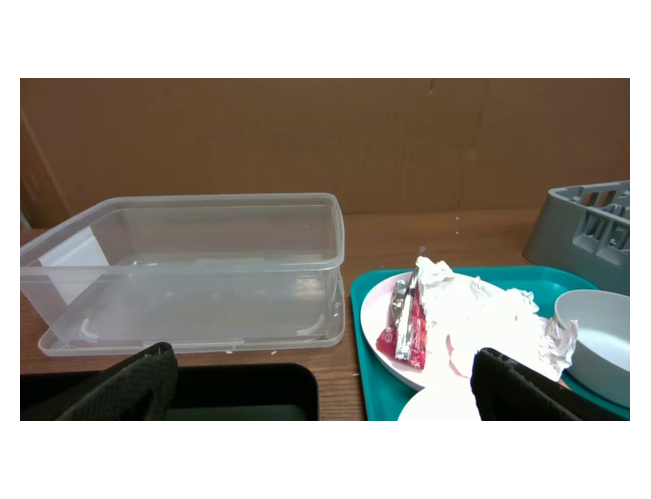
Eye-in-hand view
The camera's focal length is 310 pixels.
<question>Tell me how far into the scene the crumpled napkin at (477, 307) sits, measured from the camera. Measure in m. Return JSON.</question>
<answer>{"result_m": 0.328}</answer>
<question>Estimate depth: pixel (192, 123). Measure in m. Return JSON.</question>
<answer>{"result_m": 0.520}</answer>
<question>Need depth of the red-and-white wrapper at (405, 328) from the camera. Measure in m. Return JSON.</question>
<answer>{"result_m": 0.295}</answer>
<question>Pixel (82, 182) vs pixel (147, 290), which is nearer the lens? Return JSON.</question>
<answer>{"result": "pixel (147, 290)"}</answer>
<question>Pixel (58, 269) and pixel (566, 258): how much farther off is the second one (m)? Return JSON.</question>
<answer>{"result_m": 0.141}</answer>
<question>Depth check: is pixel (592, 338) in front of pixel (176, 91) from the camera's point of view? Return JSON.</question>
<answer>{"result": true}</answer>
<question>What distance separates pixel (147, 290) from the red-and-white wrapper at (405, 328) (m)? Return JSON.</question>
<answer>{"result_m": 0.242}</answer>
